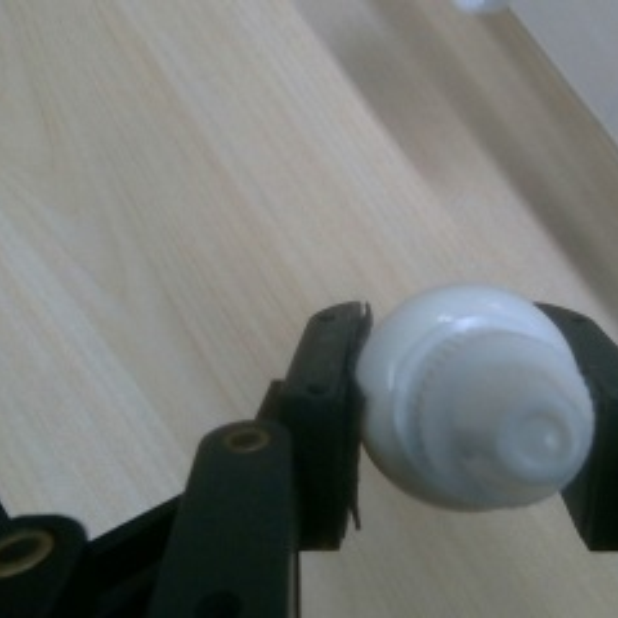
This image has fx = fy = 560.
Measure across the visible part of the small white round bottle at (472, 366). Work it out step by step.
Physical size ≈ 3.2 cm
Edges: (466, 287), (485, 510)
Size in pixels = sqrt((485 - 466)^2 + (510 - 287)^2) = 224 px
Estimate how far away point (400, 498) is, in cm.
16.7
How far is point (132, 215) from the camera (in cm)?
17.4
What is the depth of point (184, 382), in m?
0.17
